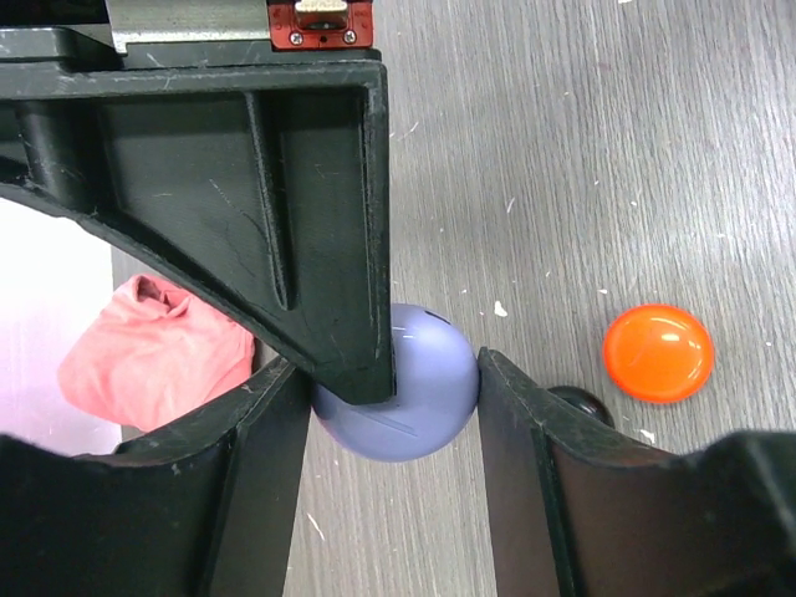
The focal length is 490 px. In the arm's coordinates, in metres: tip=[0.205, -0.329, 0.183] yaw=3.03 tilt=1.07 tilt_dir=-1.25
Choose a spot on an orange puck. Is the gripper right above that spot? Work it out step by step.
Orange puck: at (656, 348)
Going straight down, the gripper lands at: (565, 340)
Gap right in the picture: about 0.050 m
Gap up in the picture: about -0.001 m
Picture right, in the arm's axes = (cos(yaw), sin(yaw)) = (cos(3.03), sin(3.03)) = (-0.994, 0.111)
Picture up, in the arm's axes = (-sin(yaw), cos(yaw)) = (-0.111, -0.994)
Move = gap right * picture right + gap up * picture up = 0.050 * (-0.994, 0.111) + (-0.001) * (-0.111, -0.994) = (-0.050, 0.007) m
Goal = tip + move = (0.205, -0.329) + (-0.050, 0.007) = (0.155, -0.322) m
Distance to move = sqrt((-0.050)^2 + 0.007^2) = 0.050 m
Lined up (within 0.02 m)? 0.050 >= 0.02, so no
